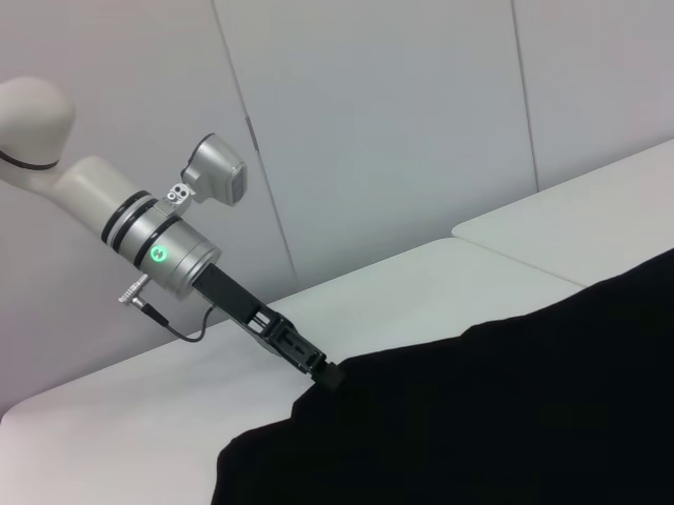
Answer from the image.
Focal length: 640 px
distance from the spot at pixel (438, 107) to the bench near (400, 285) is roughly 273 mm
Relative to the camera, the bench near (400, 285) sits at a depth of 761 mm.
The range from the camera to the spot at pixel (418, 121) is 877 mm.
Relative to the camera, the shirt near (506, 411) sits at a depth of 483 mm.
Between the spot at pixel (216, 358) and the spot at pixel (497, 429), the lens is nearest to the spot at pixel (497, 429).
Looking at the spot at pixel (34, 130) and the spot at pixel (343, 180), what sits nearer the lens is the spot at pixel (34, 130).
Of the two, the spot at pixel (636, 428) and the spot at pixel (438, 107), the farther is the spot at pixel (438, 107).
